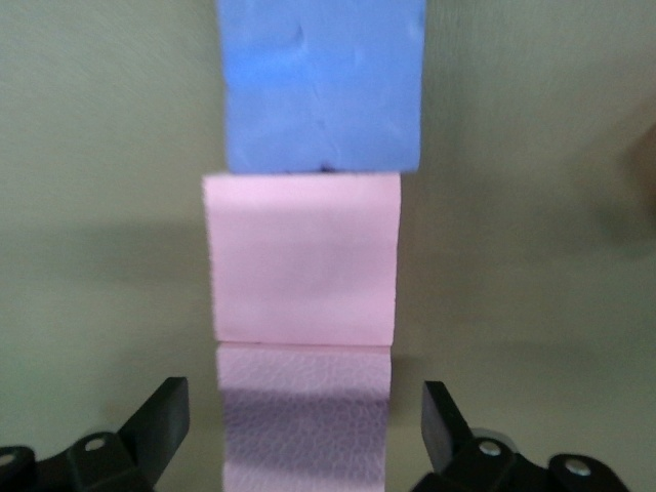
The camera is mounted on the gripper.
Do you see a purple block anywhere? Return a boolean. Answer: True
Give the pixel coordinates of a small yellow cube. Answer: Can't see any small yellow cube.
